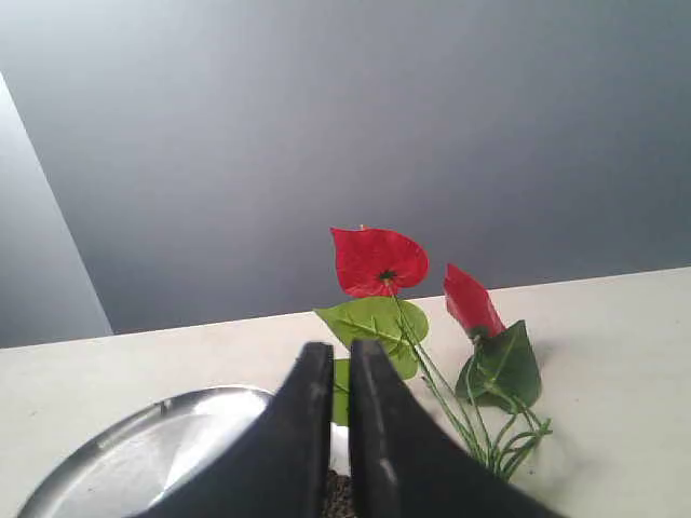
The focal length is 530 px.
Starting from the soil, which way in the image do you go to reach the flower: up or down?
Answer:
Up
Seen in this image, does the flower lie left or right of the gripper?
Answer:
Right
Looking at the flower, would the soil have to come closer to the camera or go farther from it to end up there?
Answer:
Farther
